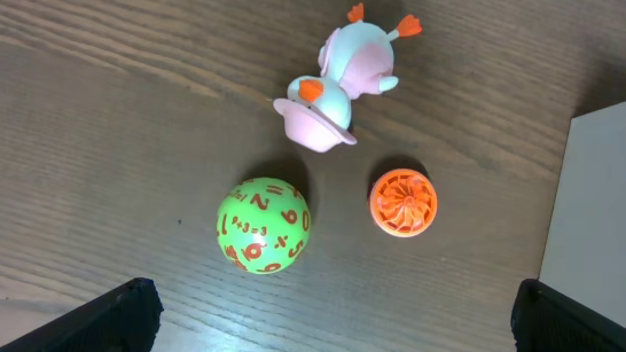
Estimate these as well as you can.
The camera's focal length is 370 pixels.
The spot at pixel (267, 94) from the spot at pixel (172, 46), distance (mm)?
87 millimetres
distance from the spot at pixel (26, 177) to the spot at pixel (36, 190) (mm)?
13 millimetres
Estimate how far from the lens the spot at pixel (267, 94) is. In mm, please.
307 millimetres
